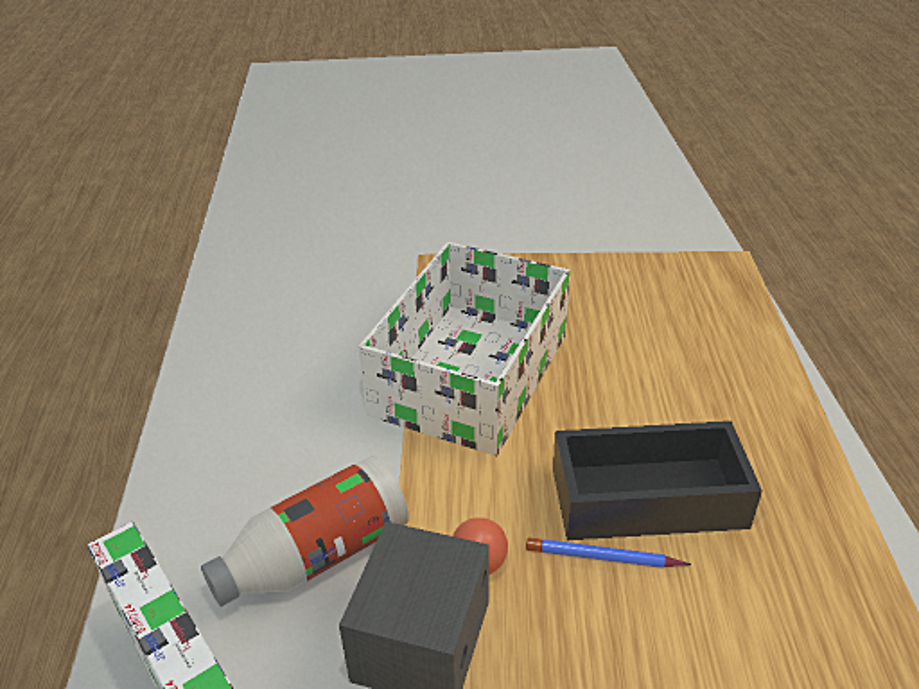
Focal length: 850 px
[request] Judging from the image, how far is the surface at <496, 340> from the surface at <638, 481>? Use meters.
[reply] 0.21 meters
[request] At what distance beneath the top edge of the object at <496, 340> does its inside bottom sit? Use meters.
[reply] 0.07 meters
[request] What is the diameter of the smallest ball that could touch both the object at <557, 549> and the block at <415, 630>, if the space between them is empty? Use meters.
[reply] 0.05 meters
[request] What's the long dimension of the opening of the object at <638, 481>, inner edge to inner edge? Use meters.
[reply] 0.12 meters
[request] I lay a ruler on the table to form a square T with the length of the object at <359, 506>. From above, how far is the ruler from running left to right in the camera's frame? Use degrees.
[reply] 55°
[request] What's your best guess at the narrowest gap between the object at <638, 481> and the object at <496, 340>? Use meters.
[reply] 0.04 meters
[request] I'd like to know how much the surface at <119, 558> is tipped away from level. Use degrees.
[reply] 0°
